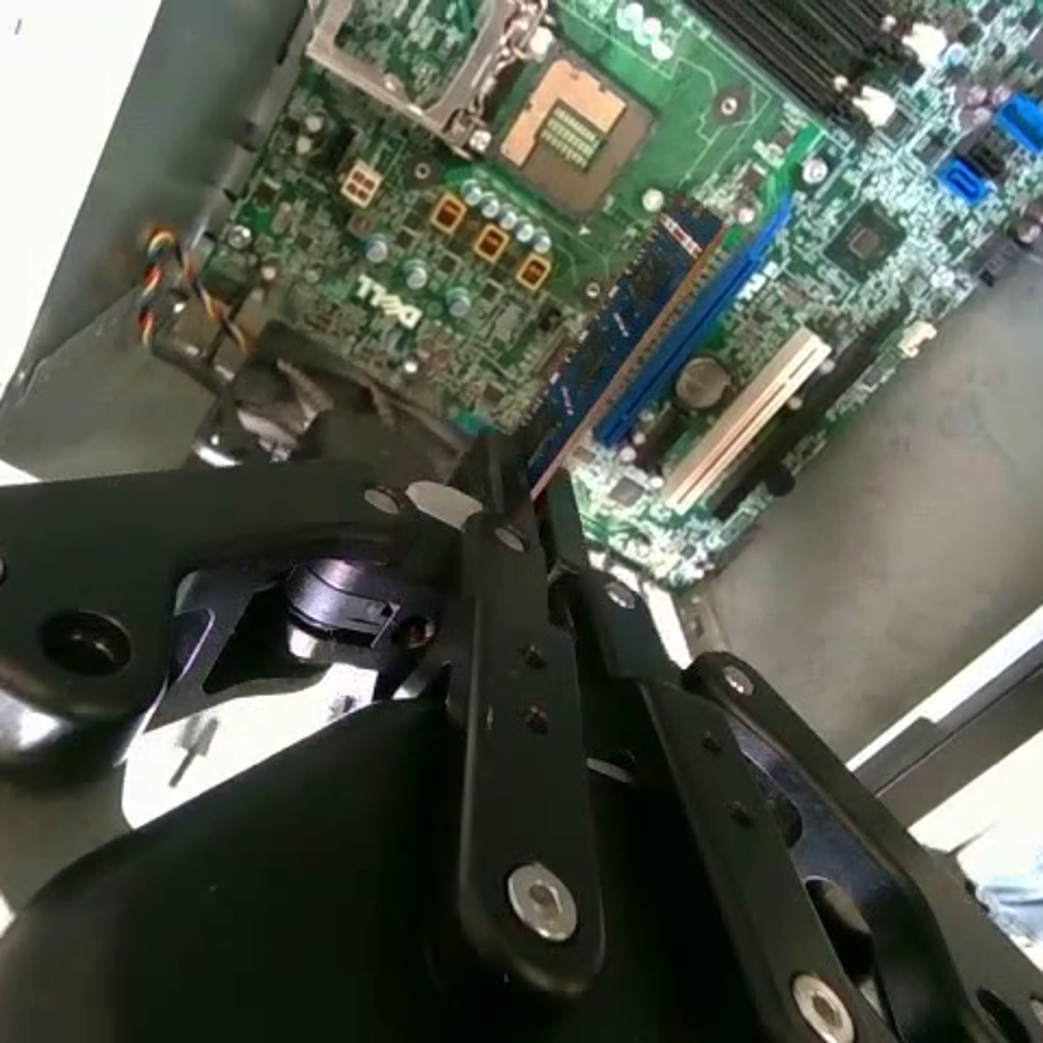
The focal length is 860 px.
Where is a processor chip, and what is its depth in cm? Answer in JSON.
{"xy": [576, 131], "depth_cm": 29.2}
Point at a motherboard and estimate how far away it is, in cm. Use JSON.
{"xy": [587, 207], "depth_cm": 30.4}
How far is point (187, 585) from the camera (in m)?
0.088
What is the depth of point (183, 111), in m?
0.205
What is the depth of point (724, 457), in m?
0.341
